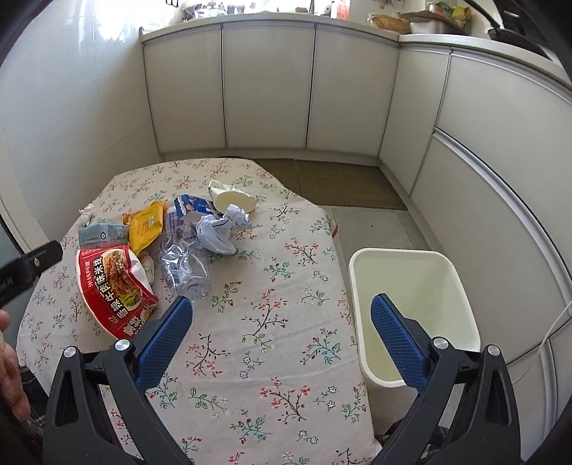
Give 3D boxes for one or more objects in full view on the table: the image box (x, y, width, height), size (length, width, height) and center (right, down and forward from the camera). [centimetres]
1. crumpled white paper: [196, 204, 56, 51], [7.4, 4.0, 7.0], [-8.6, 0.9, 30.6] cm

